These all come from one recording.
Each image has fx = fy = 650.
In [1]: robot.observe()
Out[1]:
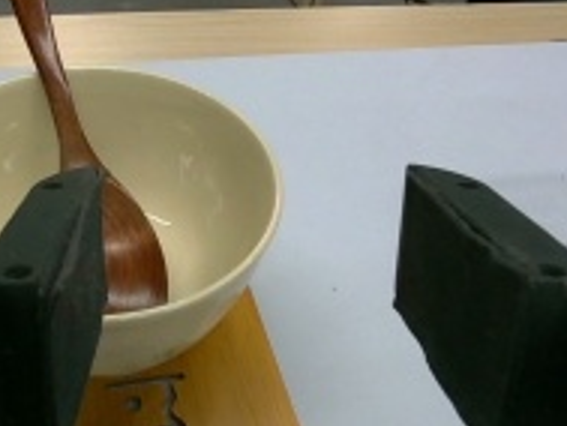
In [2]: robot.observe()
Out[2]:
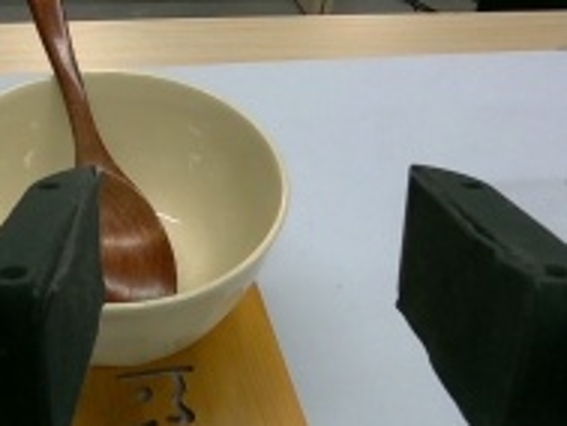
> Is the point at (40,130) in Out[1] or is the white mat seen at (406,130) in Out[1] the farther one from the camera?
the white mat seen at (406,130) in Out[1]
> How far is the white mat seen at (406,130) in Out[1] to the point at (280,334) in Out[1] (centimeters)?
16.3cm
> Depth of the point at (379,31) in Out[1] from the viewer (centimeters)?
49.4cm
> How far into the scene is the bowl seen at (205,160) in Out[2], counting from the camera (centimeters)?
26.6cm
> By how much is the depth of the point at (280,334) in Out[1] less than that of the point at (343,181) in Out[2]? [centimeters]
8.2cm
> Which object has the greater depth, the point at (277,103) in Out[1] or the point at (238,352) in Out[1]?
the point at (277,103) in Out[1]
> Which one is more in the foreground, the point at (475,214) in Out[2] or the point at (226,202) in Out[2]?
the point at (475,214) in Out[2]
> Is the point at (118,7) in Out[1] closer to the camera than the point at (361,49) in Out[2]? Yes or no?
no
